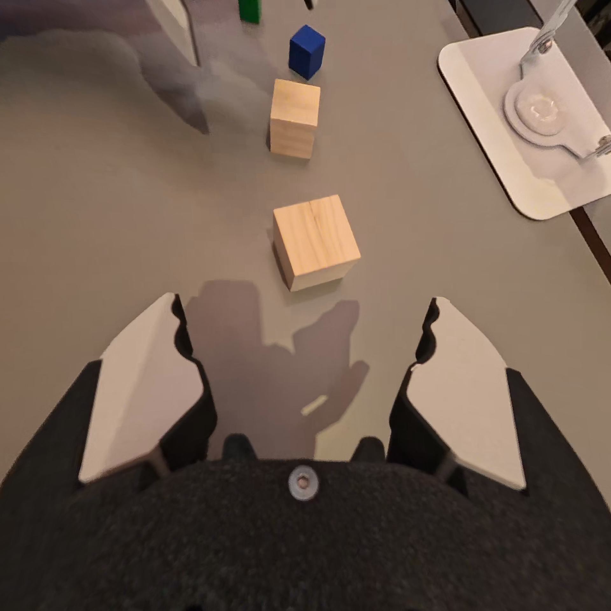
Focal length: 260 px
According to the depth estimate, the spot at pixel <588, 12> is one hundred forty-one centimetres from the camera.
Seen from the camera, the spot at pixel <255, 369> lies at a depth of twenty-one centimetres.
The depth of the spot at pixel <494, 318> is twenty-four centimetres.
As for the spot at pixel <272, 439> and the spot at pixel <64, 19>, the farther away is the spot at pixel <64, 19>.
